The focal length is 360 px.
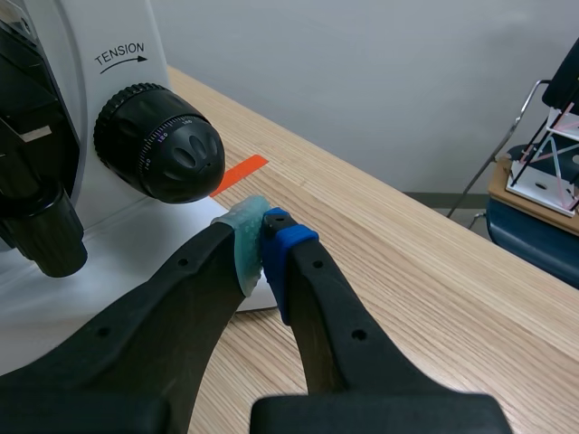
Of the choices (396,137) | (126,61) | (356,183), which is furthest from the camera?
(396,137)

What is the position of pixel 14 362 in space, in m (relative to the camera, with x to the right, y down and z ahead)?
(-0.166, 0.087, 0.207)

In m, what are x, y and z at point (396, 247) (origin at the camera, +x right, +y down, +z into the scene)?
(0.099, 0.031, 0.345)

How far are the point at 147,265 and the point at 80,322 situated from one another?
0.050 metres

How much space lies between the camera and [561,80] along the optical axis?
914 millimetres

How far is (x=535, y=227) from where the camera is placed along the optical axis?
1064 mm

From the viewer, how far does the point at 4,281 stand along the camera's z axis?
7.62 inches

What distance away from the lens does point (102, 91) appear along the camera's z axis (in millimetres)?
174

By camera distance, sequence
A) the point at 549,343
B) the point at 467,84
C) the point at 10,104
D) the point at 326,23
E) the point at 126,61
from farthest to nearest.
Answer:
1. the point at 467,84
2. the point at 326,23
3. the point at 549,343
4. the point at 126,61
5. the point at 10,104

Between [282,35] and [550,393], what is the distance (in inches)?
35.96

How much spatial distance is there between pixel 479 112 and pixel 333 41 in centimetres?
55.2

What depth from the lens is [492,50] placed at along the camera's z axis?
1.001 m

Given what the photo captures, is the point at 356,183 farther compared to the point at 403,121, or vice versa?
the point at 403,121

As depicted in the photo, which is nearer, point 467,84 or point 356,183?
point 356,183

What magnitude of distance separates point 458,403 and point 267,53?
3.314 feet

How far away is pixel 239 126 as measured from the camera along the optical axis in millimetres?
476

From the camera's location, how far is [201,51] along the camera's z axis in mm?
906

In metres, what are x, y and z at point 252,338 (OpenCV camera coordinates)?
(-0.031, 0.092, 0.262)

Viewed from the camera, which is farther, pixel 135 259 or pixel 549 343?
pixel 549 343

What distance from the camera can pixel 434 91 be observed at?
1.093 meters

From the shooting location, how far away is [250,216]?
11.6cm

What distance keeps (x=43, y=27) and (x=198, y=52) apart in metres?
0.845

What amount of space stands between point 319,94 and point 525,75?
24.76 inches
